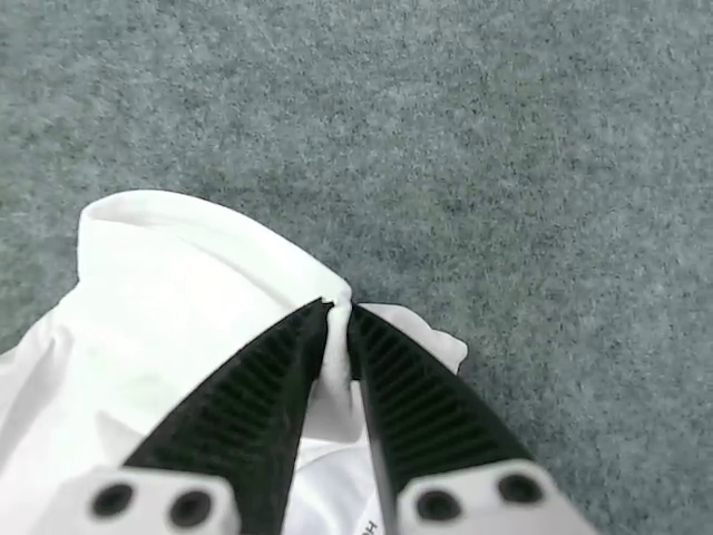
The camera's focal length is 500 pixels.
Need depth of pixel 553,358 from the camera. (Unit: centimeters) around 19.9 centimeters
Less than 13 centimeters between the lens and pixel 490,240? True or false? false
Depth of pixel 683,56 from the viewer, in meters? around 0.234 meters
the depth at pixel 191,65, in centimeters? around 19.6 centimeters
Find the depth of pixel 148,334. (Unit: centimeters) around 16.3 centimeters
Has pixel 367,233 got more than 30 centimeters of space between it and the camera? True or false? false
